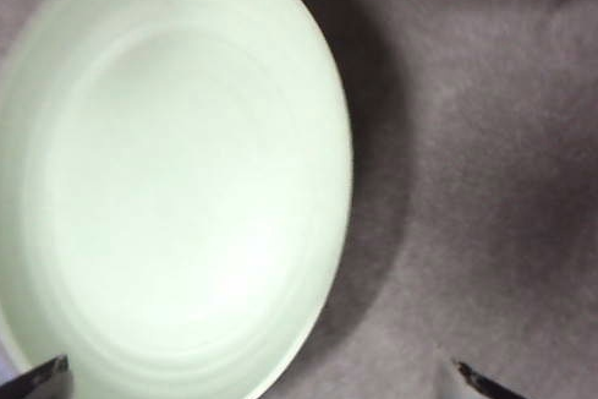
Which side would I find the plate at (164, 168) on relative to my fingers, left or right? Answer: left
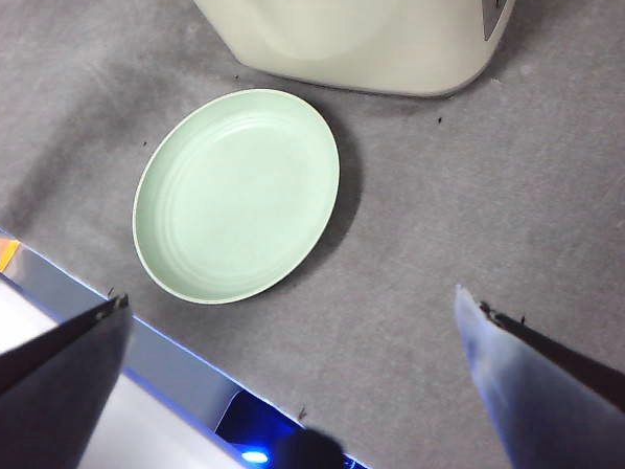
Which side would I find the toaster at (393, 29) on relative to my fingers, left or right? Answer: right
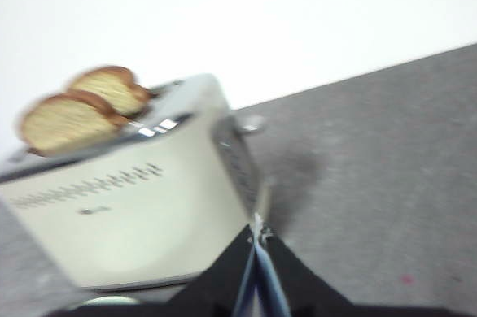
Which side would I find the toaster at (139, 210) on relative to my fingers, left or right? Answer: left
